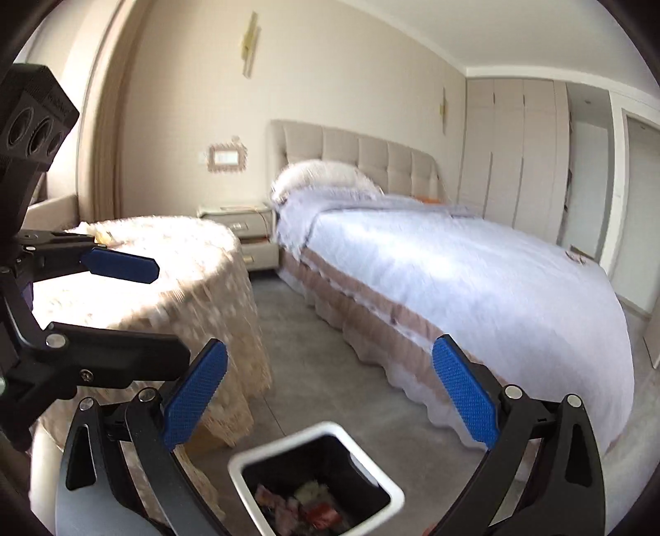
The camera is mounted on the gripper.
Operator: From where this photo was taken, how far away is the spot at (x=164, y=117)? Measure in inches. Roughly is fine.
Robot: 47 inches
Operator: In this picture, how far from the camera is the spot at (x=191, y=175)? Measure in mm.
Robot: 1468 millimetres
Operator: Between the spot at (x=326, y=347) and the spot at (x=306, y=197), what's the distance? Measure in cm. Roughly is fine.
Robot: 81 centimetres
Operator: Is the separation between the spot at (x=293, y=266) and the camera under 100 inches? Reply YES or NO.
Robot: YES
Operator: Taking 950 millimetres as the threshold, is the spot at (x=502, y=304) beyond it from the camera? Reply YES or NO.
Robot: NO
